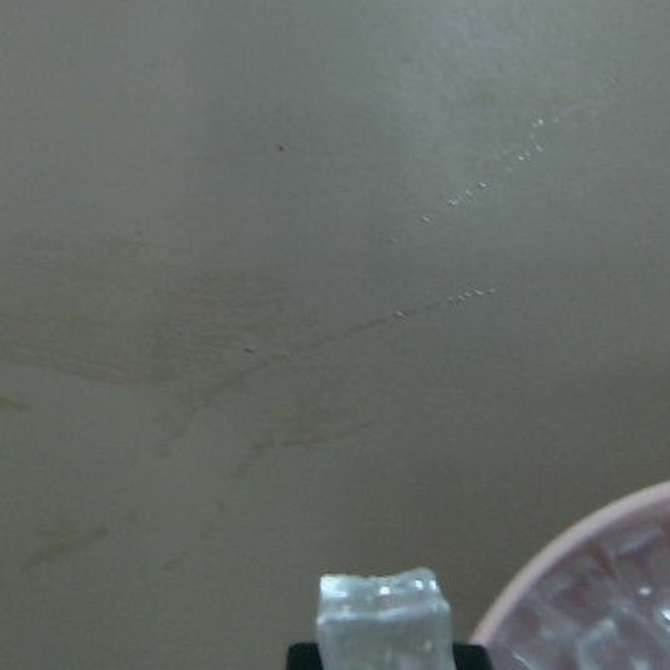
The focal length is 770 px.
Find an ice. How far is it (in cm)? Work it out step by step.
Location: (383, 620)
Endpoints: (318, 619), (449, 619)
Apparent span = 449 - 318 = 131 px
Real span ≈ 2.6 cm
Depth = focal length × real span / apparent span = 770 × 2.6 / 131 = 15.3 cm
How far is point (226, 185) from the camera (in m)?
0.359
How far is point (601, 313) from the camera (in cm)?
32.4
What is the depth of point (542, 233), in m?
0.336
